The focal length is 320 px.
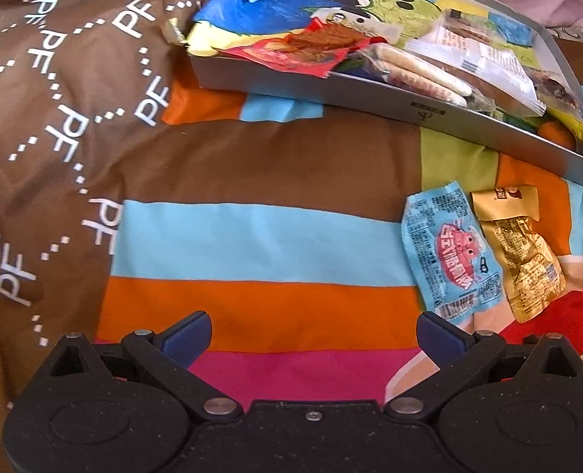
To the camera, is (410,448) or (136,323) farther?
(136,323)

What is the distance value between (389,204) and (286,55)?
0.119m

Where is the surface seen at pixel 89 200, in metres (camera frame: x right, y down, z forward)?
(-0.131, -0.023, 0.176)

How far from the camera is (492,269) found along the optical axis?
18.5 centimetres

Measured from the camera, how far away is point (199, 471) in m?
0.040

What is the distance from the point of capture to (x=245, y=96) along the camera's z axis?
228mm

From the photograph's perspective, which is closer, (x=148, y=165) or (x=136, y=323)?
(x=136, y=323)

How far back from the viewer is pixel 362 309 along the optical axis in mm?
186

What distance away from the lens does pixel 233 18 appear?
22.2 centimetres

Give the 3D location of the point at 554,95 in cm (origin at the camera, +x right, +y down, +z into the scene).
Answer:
(19.7, -10.9, 16.3)

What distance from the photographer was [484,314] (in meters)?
0.180

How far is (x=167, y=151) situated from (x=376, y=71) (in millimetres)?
148

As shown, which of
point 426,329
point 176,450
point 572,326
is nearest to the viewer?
point 176,450

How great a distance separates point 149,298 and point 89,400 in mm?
122

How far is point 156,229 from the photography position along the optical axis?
179 millimetres

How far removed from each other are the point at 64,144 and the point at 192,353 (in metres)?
0.156

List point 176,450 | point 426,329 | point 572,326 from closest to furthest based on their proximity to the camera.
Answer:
point 176,450, point 426,329, point 572,326

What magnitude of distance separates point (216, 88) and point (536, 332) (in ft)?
0.996

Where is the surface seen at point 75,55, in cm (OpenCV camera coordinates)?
(-14.9, -12.1, 15.2)

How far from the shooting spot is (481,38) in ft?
0.594

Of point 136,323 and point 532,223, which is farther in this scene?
point 532,223

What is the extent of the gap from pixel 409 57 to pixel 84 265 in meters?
0.233

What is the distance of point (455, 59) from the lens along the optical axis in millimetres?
163
